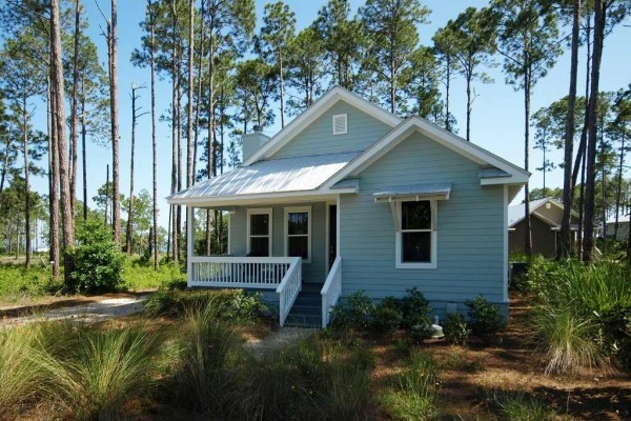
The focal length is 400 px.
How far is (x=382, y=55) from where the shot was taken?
25453mm

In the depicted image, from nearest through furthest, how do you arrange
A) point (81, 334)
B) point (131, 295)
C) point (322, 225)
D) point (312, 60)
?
point (81, 334) → point (322, 225) → point (131, 295) → point (312, 60)

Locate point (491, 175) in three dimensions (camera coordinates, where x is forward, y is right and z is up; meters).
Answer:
(8.55, 3.80, 0.76)

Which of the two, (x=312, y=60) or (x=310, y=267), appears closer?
(x=310, y=267)

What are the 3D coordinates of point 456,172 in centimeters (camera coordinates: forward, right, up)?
(916, 327, 89)

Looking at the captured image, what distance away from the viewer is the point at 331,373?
4516 mm

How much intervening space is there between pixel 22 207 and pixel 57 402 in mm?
46899

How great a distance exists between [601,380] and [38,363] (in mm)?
6859

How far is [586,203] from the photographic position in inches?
515

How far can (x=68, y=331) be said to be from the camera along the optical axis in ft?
16.2

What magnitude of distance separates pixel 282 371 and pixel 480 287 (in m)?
5.84

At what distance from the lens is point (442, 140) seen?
922cm

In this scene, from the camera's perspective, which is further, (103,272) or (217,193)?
(103,272)

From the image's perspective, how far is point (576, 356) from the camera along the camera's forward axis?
18.2 ft

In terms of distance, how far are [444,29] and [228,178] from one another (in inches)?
838

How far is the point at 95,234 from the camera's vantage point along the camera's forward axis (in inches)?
566

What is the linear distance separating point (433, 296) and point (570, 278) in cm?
295

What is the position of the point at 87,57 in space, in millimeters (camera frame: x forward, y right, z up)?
(27016, -15539, 10443)

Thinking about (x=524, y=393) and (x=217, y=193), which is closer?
(x=524, y=393)

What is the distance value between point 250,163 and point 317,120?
113 inches

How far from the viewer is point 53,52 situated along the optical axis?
14500 millimetres

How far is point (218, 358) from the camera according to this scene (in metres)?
4.84

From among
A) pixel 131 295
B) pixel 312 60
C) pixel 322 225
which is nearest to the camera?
pixel 322 225
